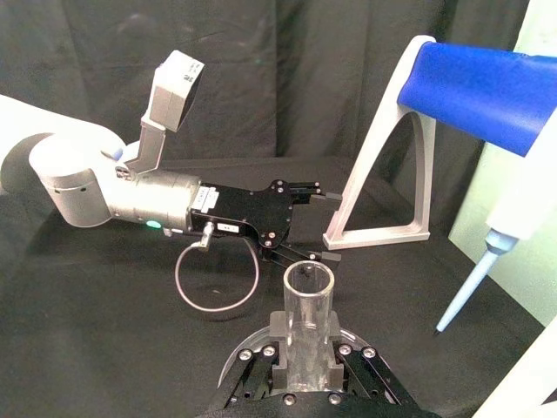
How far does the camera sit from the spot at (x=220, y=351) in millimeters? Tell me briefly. About 331 mm.
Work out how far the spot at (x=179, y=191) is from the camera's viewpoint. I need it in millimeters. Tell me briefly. 327 mm.
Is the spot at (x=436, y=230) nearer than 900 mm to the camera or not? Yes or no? yes
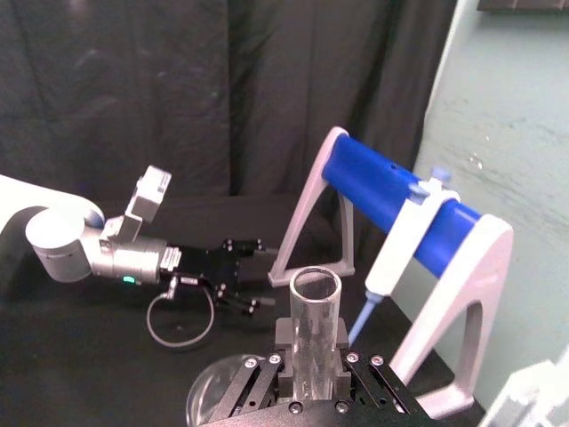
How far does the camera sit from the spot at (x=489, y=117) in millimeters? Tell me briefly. About 728 mm.
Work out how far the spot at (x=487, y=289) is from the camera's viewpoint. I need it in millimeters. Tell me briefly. 320 mm.
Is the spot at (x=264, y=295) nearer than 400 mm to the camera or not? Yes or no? no
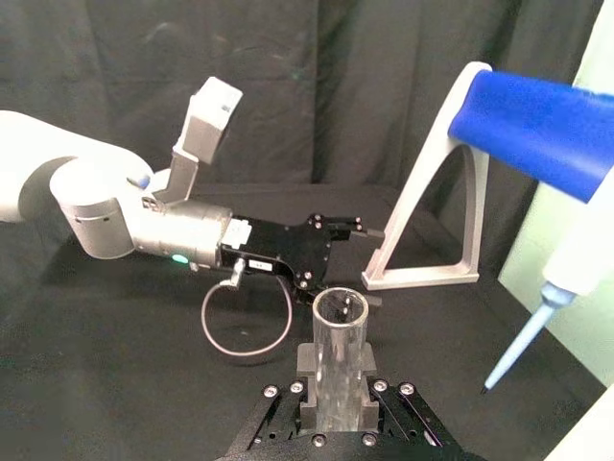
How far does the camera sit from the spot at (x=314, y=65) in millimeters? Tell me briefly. About 679 mm.
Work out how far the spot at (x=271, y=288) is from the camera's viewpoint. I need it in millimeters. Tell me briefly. 471 mm.
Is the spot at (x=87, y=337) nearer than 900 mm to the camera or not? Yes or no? yes
